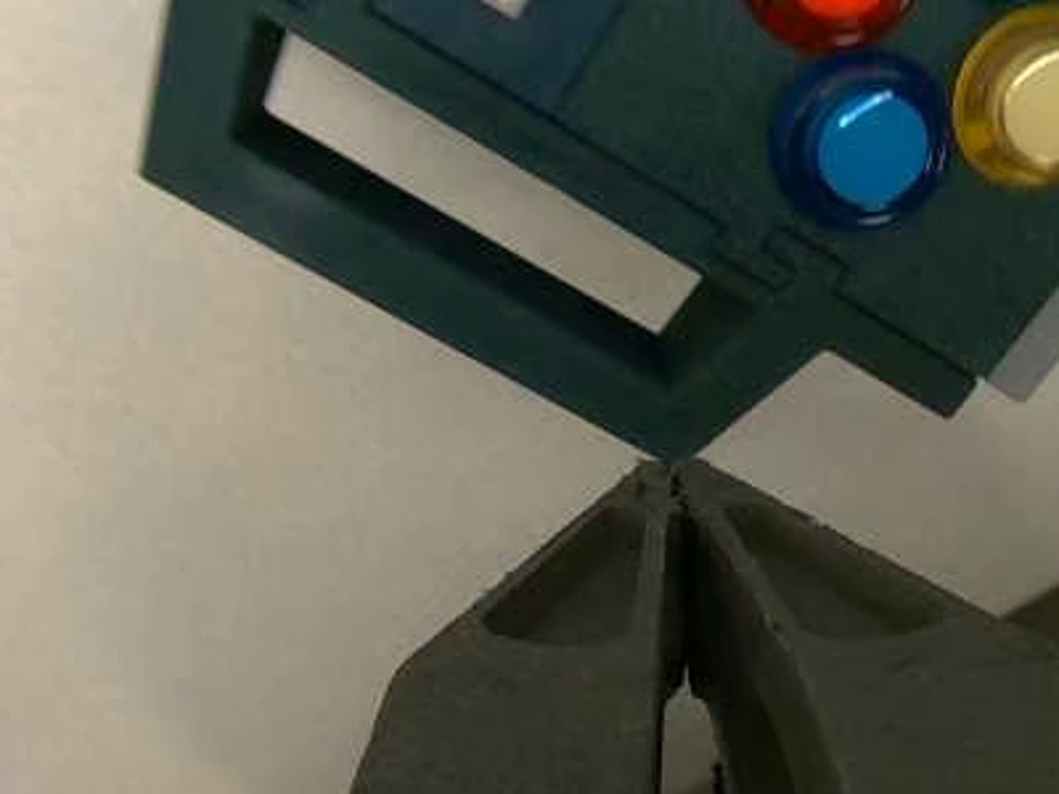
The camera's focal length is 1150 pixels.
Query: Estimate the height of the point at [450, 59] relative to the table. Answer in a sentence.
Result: It's 8.5 centimeters up.
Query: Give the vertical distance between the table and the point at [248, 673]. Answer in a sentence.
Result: Its height is 0.0 centimeters.
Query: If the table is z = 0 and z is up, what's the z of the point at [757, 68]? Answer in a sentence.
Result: Its height is 8.5 centimeters.
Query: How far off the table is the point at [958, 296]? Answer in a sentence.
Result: Its height is 8.5 centimeters.
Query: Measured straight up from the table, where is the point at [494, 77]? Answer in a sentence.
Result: It's 8.6 centimeters up.
